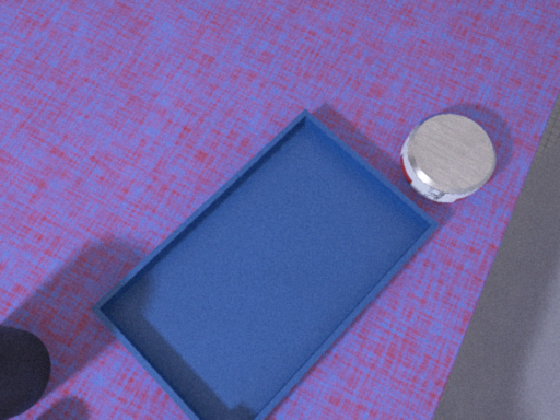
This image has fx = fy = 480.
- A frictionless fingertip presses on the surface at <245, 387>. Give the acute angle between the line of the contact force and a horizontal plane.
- 90°
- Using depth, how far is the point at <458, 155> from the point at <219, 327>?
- 0.28 metres
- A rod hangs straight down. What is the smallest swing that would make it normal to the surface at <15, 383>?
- 88°
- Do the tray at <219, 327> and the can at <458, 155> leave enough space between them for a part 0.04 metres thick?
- No
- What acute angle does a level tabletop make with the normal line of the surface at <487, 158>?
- 88°
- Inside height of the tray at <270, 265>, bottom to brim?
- 0.02 metres
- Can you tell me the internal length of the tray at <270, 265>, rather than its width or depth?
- 0.26 metres
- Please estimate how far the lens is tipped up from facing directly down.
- 17°
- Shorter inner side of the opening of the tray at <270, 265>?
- 0.16 metres
